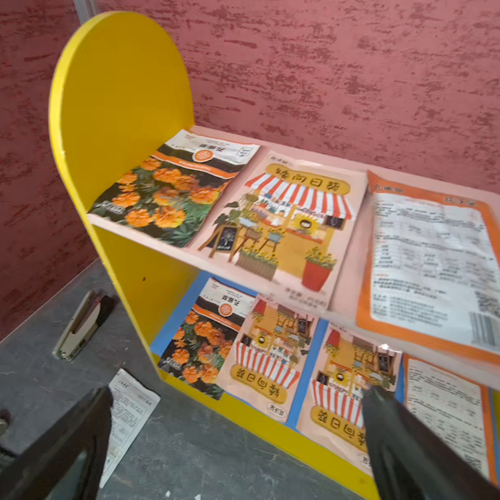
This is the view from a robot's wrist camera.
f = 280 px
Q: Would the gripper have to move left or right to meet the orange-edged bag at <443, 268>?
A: Right, as far as I can tell.
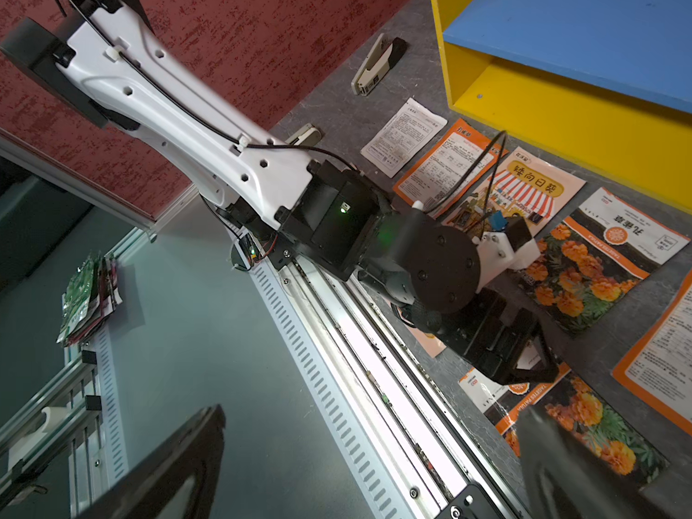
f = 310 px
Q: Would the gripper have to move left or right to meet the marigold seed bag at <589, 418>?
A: Right, as far as I can tell.
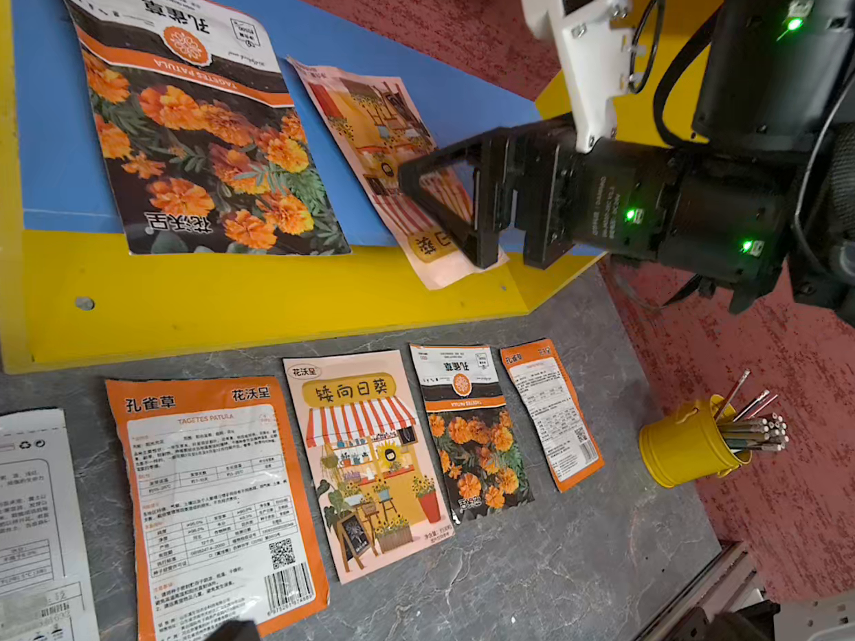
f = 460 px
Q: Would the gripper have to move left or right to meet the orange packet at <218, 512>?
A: Left, as far as I can tell.
